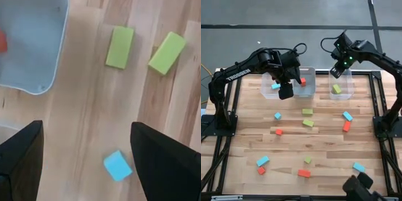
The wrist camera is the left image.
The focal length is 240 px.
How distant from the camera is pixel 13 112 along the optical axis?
1.165 ft

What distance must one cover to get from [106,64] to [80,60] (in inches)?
1.61

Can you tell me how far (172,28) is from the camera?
0.366 meters

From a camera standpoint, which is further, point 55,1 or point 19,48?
point 19,48

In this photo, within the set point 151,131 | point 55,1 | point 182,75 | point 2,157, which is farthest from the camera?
point 182,75

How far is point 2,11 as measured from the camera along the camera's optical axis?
1.114 feet

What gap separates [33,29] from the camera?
347mm

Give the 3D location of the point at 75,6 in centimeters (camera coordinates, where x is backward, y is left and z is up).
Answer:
(-35.4, 3.8, 14.5)

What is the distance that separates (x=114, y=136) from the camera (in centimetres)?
36.7

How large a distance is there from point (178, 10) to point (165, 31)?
37mm

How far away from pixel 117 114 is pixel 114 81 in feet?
0.168

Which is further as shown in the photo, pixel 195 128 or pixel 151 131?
pixel 195 128

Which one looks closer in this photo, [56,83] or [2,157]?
[2,157]

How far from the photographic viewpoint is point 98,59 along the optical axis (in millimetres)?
361

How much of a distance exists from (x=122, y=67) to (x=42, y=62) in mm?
121

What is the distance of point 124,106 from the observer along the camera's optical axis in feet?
1.201

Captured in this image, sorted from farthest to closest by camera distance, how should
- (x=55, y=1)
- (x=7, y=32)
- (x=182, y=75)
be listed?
(x=182, y=75)
(x=7, y=32)
(x=55, y=1)

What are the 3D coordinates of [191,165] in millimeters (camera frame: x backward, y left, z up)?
(-70, -26, -18)

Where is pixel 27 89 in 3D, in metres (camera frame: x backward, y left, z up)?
(-0.350, 0.111, 0.017)

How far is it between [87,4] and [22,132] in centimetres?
30.9

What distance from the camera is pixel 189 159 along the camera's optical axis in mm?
74

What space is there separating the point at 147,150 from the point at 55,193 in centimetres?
31.7

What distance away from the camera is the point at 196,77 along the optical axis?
37.3cm
